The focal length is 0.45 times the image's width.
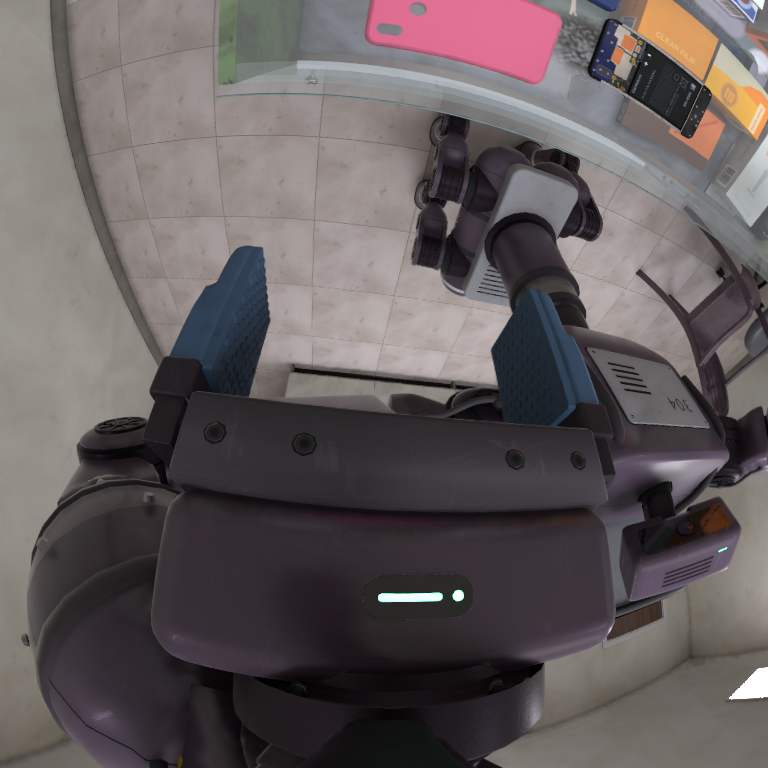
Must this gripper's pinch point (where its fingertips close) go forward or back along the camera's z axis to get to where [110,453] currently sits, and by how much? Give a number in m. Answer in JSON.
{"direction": "forward", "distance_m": 0.091}

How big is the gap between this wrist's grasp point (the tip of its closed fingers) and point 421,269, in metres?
1.56

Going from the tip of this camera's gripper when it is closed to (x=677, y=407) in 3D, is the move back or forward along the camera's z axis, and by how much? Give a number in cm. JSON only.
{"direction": "forward", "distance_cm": 22.3}

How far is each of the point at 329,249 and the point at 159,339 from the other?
1402 millimetres

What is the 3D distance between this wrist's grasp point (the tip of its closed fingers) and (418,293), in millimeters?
1658

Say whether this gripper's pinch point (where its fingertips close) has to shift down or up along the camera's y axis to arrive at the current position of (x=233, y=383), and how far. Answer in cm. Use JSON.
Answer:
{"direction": "down", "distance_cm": 3.1}

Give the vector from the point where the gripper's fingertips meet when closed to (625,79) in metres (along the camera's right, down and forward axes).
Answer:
(0.228, -0.261, 0.053)

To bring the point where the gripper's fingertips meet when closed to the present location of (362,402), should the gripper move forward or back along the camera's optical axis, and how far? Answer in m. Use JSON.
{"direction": "forward", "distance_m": 0.230}

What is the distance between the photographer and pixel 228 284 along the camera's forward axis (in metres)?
0.09

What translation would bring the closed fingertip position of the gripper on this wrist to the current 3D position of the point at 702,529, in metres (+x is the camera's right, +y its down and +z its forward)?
(0.329, 0.183, 0.103)

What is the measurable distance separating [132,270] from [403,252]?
1494mm

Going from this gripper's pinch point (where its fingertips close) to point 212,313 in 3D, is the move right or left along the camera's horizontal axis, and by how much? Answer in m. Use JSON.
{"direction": "left", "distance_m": 0.050}

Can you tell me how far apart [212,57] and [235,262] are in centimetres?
139.8

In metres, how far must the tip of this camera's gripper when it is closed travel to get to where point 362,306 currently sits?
1.72

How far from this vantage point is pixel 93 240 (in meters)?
1.18

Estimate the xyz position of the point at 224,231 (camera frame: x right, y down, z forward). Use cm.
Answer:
(-73.9, -70.6, 138.8)

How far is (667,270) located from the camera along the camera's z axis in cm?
141.8

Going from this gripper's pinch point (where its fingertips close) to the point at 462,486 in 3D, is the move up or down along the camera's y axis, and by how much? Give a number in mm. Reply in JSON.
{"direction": "down", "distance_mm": 51}

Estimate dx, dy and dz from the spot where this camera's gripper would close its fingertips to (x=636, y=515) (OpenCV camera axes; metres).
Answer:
(0.377, 0.229, 0.273)

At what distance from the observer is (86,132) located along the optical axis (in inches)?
32.49
